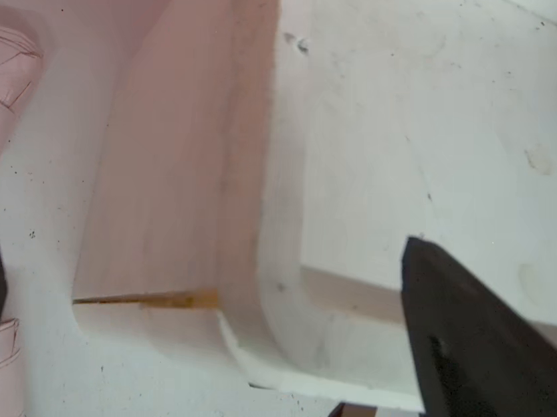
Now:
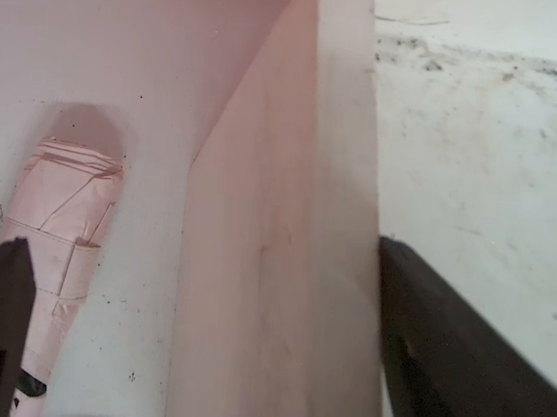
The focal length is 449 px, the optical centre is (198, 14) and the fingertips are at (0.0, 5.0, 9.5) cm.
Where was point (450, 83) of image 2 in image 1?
out of view
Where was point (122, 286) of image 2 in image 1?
[30, 161]
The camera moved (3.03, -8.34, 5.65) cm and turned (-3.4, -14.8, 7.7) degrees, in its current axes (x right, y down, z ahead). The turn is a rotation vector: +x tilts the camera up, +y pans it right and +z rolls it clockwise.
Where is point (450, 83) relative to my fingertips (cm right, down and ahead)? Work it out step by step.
In image 1: out of view, so can't triangulate
Depth by eye ≈ 14.7 cm
Right of the camera ≈ 8.2 cm
Down from the camera ≈ 2.1 cm
Offset = (right, down, depth) - fingertips = (8.2, 2.1, 14.7) - (0.0, 5.0, 9.5) = (8.2, -2.9, 5.2) cm
Between the fingers? no
